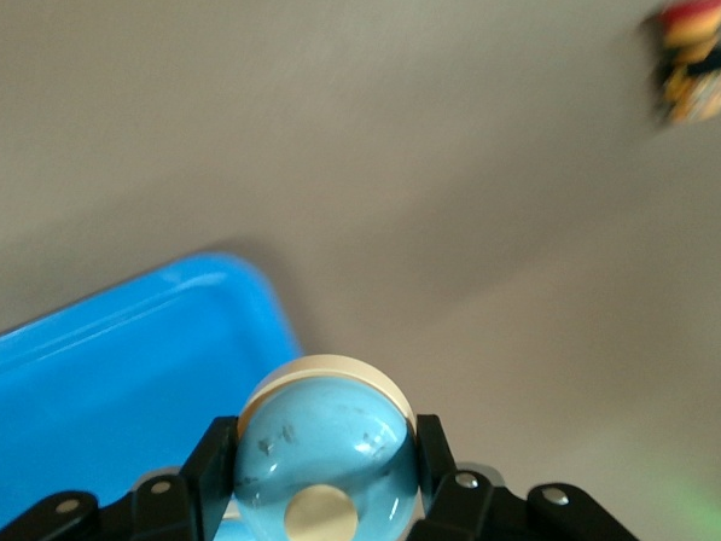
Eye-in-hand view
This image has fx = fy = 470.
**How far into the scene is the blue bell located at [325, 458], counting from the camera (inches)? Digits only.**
5.1

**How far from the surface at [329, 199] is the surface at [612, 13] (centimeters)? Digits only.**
23.2

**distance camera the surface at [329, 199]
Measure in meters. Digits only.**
0.292

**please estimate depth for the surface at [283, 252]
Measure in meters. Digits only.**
0.291

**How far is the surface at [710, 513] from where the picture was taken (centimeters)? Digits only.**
45.2

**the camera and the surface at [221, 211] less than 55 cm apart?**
Yes.

